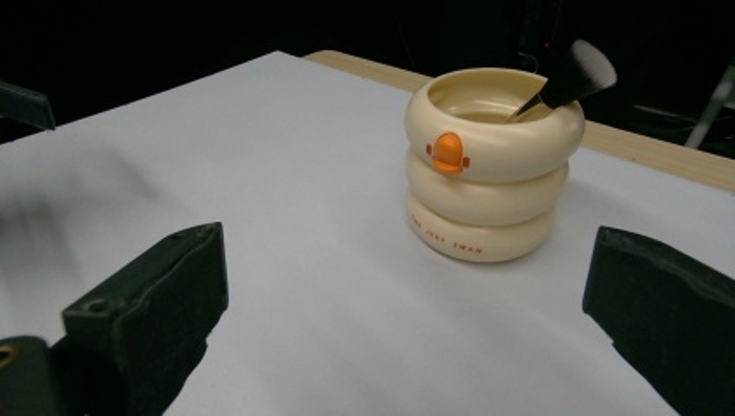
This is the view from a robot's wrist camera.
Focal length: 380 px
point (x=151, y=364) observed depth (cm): 6.1
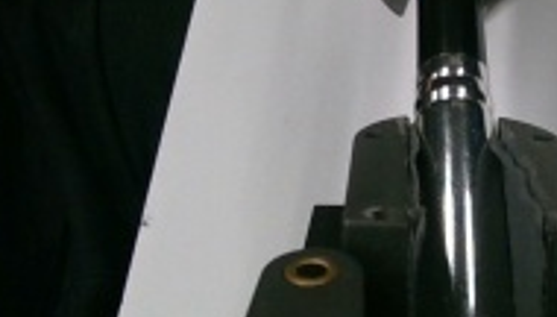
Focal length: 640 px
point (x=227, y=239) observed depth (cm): 21.5
